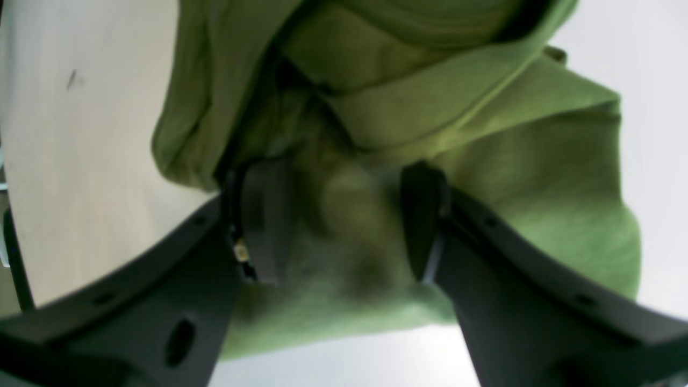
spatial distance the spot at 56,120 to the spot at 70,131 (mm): 15
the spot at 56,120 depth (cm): 21.2
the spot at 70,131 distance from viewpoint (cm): 21.0
